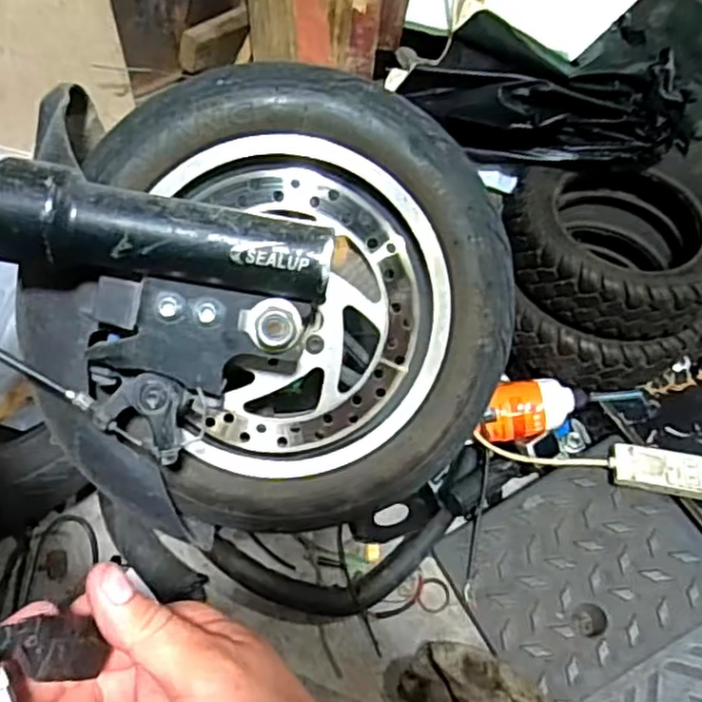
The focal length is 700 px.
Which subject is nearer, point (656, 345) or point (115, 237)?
point (115, 237)

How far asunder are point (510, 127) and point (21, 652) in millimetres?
689

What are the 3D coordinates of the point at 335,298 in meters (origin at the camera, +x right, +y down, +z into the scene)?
(-0.008, -0.026, 0.341)

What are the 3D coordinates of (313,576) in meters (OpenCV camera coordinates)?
(-0.043, 0.256, 0.793)

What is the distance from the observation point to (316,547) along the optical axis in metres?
0.81

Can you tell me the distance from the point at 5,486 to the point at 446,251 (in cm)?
54.5

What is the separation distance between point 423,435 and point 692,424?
606 mm

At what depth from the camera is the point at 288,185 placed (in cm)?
33.1

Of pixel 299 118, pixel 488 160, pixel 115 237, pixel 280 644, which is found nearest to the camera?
pixel 115 237

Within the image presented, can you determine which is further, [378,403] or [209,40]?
[209,40]

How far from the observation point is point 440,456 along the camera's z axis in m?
0.37

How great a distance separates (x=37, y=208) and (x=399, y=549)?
0.62m

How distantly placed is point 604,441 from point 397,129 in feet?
2.07

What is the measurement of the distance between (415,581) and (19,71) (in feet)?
2.38

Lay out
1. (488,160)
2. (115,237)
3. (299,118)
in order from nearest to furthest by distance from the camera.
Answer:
(115,237), (299,118), (488,160)

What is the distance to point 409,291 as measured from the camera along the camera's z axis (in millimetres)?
343

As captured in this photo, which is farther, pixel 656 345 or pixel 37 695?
pixel 656 345

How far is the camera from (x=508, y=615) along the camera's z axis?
2.519 feet

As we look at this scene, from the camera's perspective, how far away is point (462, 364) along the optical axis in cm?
36.4

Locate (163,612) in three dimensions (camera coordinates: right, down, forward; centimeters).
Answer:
(-7.8, 10.9, 28.9)

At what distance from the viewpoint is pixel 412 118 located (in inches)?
13.63

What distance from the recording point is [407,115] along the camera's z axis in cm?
34.4

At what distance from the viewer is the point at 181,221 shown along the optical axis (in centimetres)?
28.2
